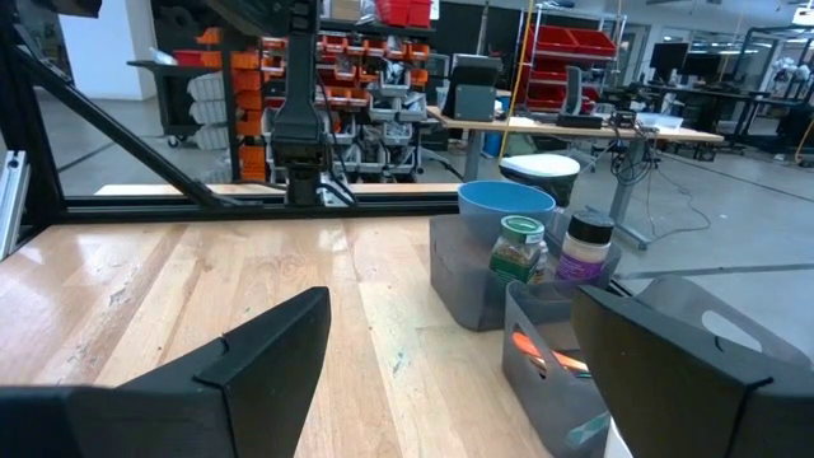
[request] How wide must the gripper open to fit around the jar at [586, 243], in inches? No need to be exact.
[reply] 2 inches
[request] How big is the jar at [586, 243] along its longest side, in inches? No need to be exact.
[reply] 3 inches end to end.
